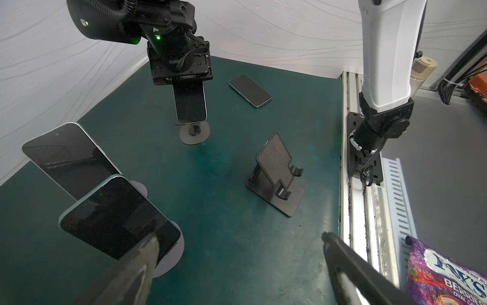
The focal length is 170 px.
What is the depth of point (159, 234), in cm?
24.7
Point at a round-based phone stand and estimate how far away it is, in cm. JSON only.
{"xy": [193, 132], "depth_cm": 45.4}
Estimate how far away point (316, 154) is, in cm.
42.1
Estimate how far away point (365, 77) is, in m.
0.298
